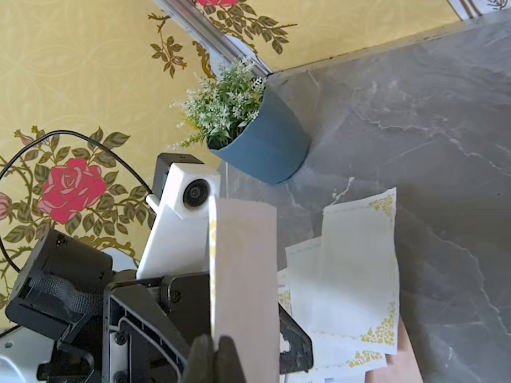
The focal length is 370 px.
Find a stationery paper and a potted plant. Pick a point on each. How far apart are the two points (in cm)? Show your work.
Stationery paper: at (343, 282), depth ≈ 38.8 cm
Potted plant: at (247, 125), depth ≈ 51.9 cm
Difference in the image plane ≈ 18.0 cm
Depth difference = 51.9 − 38.8 = 13.1 cm
Distance = √(difference in the image plane² + depth difference²) = √(18.0² + 13.1²) = 22.3 cm
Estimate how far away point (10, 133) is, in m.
0.695
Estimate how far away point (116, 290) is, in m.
0.235
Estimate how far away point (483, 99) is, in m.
0.411
